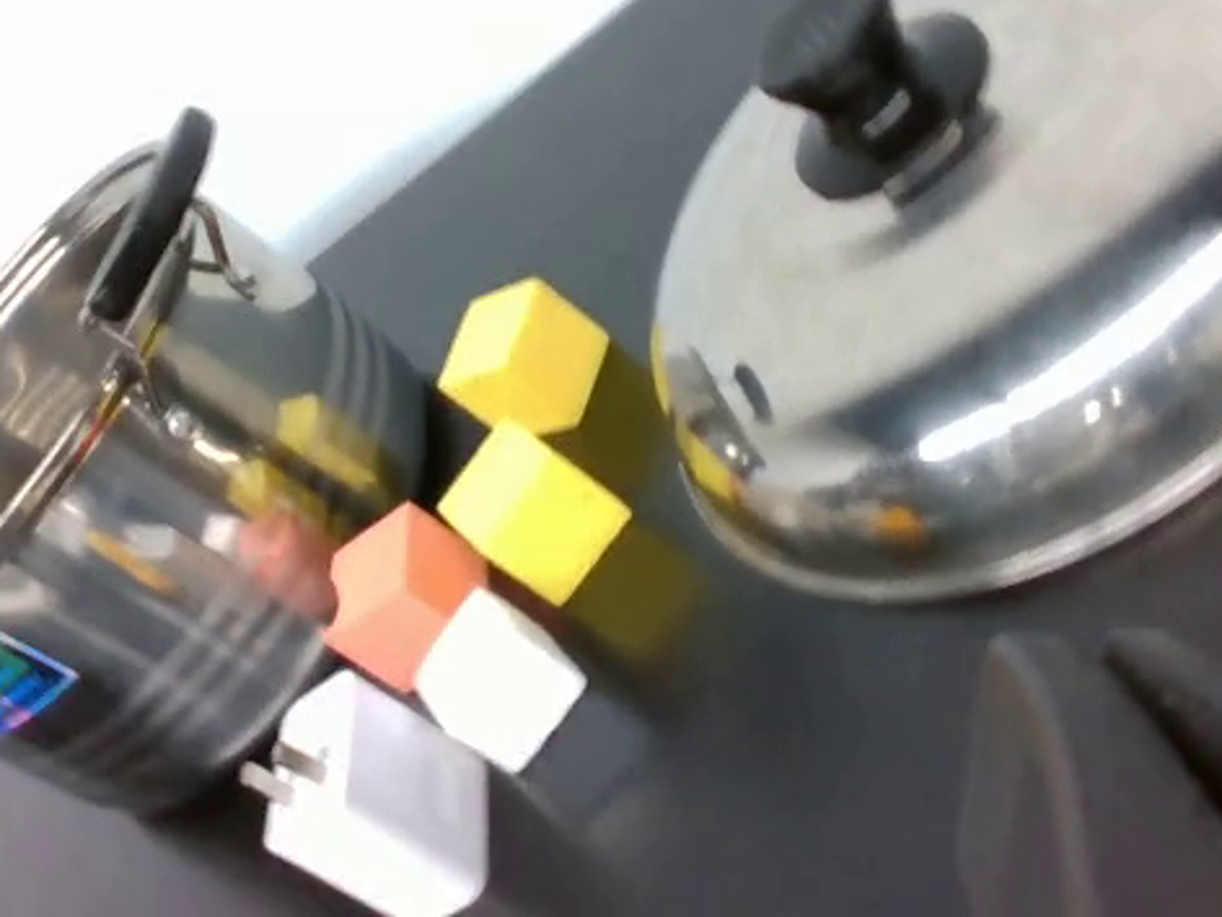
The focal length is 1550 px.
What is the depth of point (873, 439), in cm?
31.8
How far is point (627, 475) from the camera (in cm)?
42.0
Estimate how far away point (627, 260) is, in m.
0.490
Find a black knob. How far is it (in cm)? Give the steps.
Position in the image: (878, 86)
Opposite edges: (797, 3), (929, 146)
Size in pixels = √((929 − 797)² + (146 − 3)²) = 195 px
Physical size ≈ 4.5 cm
Distance from the camera = focal length × physical size / size in pixels = 1550 × 4.5 / 195 = 35.8 cm
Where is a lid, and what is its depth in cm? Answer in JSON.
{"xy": [972, 322], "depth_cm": 30.7}
